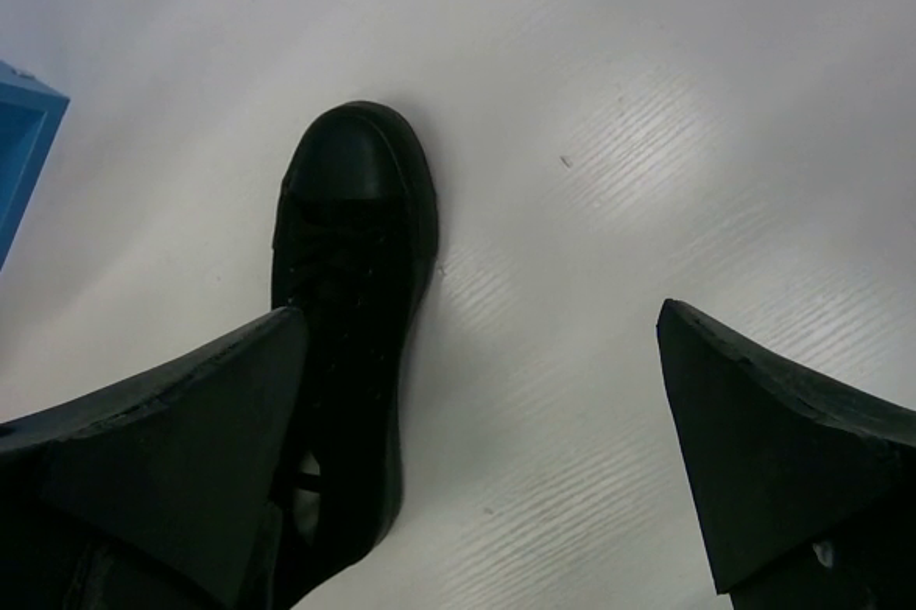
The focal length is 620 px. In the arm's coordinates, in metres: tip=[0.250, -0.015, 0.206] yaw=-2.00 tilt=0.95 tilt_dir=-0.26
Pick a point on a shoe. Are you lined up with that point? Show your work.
Shoe: at (359, 252)
Spot straight below the gripper: (573, 295)
Gap right in the image ≈ -0.103 m
Gap up in the image ≈ 0.023 m
Image right, in the arm's axes = (cos(yaw), sin(yaw)) = (cos(-2.00), sin(-2.00)) = (-0.416, -0.909)
Image up, in the arm's axes = (-sin(yaw), cos(yaw)) = (0.909, -0.416)
Move = gap right × image right + gap up × image up = -0.103 × (-0.416, -0.909) + 0.023 × (0.909, -0.416) = (0.064, 0.084) m
Target = tip + move = (0.250, -0.015) + (0.064, 0.084) = (0.314, 0.069) m
Length of the move = √(0.064² + 0.084²) = 0.106 m
Lined up (within 0.02 m)? 0.106 ≥ 0.02, so no
